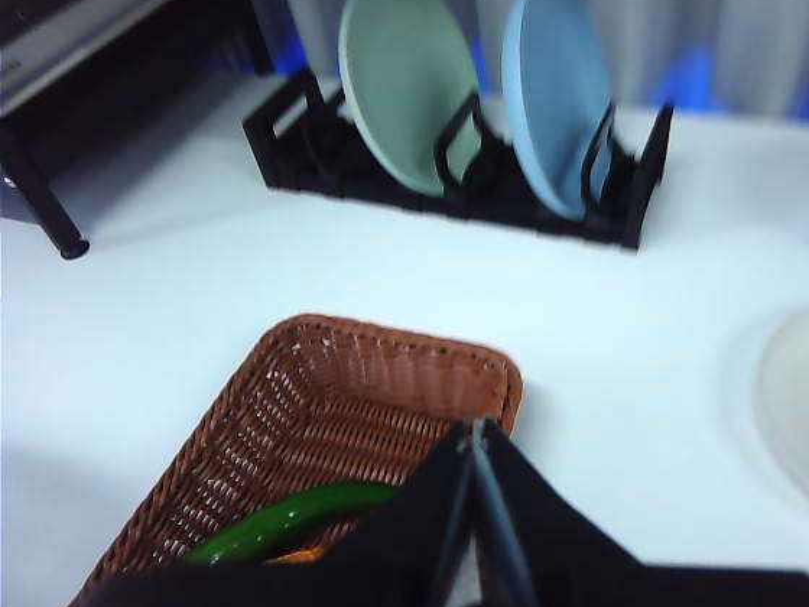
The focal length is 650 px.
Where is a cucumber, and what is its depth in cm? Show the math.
Position in the image: (289, 521)
Edges: (279, 502), (299, 545)
Size in the image = √((299 - 279)² + (545 - 502)²) = 47 px
Actual size ≈ 2.9 cm
Distance = focal length · actual size / size in the image = 650 · 2.9 / 47 = 40.1 cm
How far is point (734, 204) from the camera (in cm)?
63.3
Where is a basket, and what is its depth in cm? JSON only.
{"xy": [347, 415], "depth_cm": 47.7}
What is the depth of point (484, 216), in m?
0.638
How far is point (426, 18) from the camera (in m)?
0.638
